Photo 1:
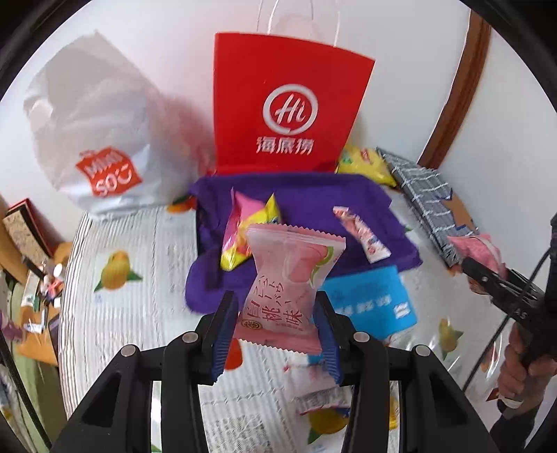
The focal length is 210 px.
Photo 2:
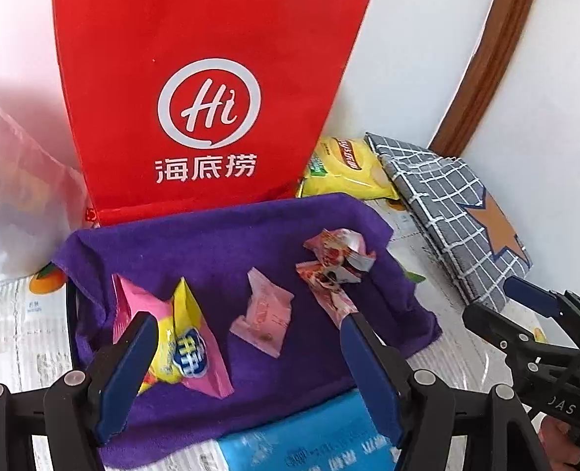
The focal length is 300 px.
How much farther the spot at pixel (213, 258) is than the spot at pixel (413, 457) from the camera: 26.1 cm.
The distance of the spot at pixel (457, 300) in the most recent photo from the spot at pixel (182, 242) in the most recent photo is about 36.7 cm.
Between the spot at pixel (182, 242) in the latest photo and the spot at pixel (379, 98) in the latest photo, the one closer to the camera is the spot at pixel (182, 242) in the latest photo.
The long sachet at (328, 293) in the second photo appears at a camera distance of 29.9 cm.
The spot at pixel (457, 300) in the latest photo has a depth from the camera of 37.4 cm.
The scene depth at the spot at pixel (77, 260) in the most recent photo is 22.9 cm.
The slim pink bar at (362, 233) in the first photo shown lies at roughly 31.7 cm from the camera.
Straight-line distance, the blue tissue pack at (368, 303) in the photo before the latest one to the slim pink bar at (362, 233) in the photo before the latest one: 13.5 cm.
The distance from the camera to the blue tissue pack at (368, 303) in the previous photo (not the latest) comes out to 21.4 cm.
